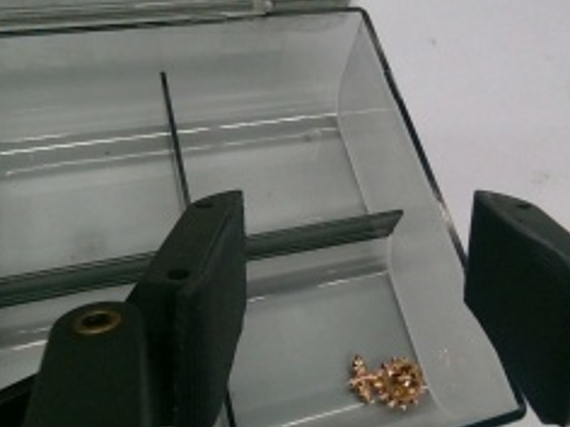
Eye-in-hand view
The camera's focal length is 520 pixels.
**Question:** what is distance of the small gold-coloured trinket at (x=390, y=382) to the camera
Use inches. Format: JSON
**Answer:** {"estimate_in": 5.9}

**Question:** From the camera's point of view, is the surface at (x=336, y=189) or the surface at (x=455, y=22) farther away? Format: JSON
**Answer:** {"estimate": "surface at (x=455, y=22)"}

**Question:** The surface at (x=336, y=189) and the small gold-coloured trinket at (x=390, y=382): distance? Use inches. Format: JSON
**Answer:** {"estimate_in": 2.6}

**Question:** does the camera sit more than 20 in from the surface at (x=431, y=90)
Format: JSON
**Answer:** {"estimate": false}

